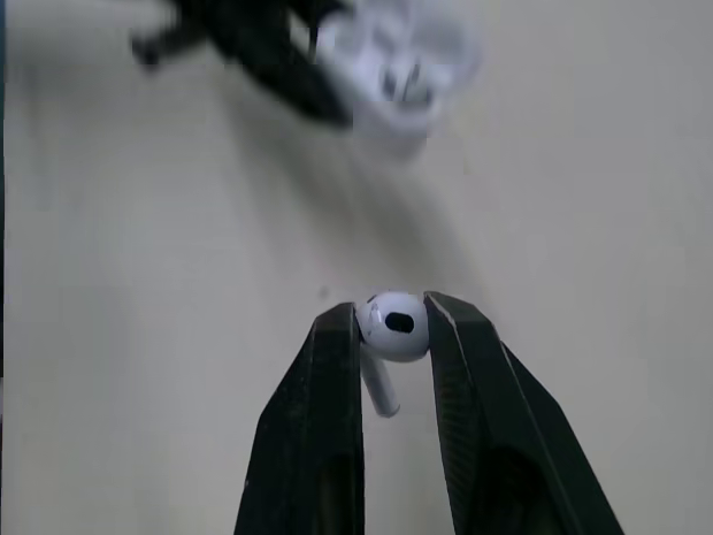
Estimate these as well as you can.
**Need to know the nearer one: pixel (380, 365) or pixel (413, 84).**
pixel (380, 365)

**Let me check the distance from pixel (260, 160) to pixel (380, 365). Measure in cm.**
19.7

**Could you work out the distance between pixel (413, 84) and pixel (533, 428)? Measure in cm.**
15.5

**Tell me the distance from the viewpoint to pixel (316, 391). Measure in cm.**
6.8

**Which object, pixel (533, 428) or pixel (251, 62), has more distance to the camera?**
pixel (251, 62)

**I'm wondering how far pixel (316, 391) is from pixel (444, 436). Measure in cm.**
2.5

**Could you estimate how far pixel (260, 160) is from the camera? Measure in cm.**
26.9

